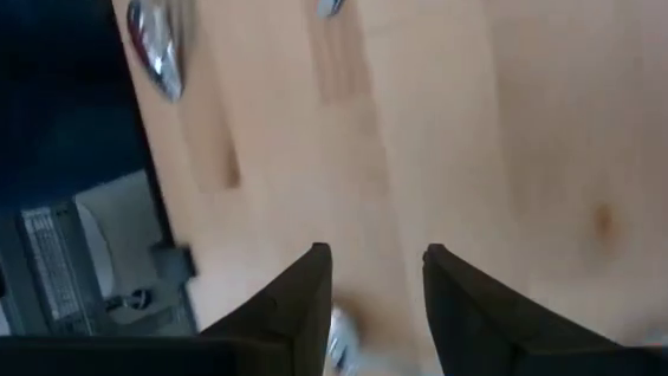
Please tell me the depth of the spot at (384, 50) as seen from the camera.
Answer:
0.147 m
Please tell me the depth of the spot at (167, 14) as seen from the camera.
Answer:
0.224 m
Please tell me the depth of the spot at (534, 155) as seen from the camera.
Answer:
0.122 m
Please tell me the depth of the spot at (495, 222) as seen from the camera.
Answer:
0.135 m
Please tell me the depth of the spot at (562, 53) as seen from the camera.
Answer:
0.112 m
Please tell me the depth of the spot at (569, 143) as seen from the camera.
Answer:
0.115 m
